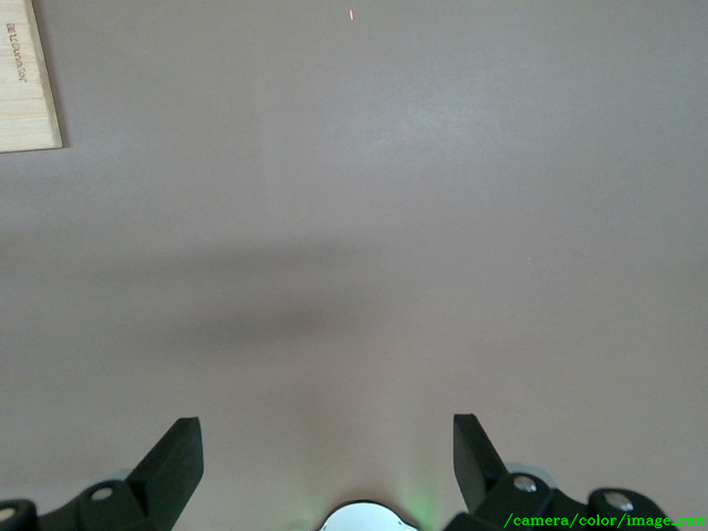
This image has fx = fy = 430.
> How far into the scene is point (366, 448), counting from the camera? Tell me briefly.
I'd estimate 0.688 m.
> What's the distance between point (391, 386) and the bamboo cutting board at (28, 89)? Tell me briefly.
roughly 0.655 m
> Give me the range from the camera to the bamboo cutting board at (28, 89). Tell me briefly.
Depth: 0.566 m.
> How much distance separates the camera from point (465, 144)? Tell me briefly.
About 0.583 m from the camera.
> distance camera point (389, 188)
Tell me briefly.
0.598 m or so.
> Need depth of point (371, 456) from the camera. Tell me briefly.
Somewhere near 0.691 m.
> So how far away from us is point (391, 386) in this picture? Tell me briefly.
Close to 0.663 m.
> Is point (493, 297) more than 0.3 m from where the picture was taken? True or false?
true
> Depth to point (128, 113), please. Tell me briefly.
Somewhere near 0.580 m.
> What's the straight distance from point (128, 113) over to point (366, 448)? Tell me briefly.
Estimated: 0.610 m.
